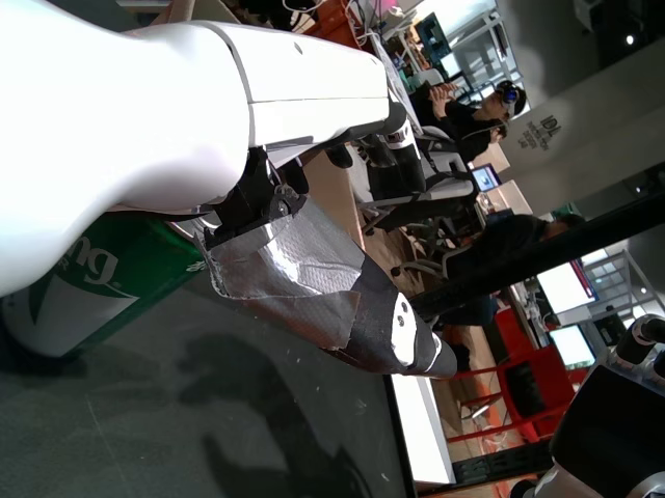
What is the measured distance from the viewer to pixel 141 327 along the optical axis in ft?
0.853
